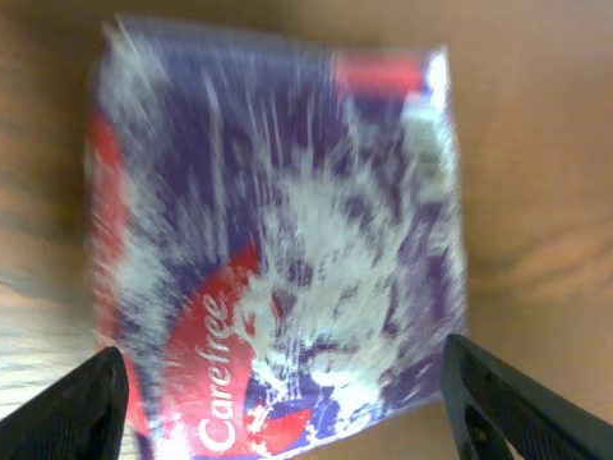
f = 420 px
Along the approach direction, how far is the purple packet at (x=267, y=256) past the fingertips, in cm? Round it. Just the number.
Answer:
2
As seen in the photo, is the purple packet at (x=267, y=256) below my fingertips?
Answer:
no
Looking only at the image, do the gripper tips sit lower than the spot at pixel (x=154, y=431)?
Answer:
no
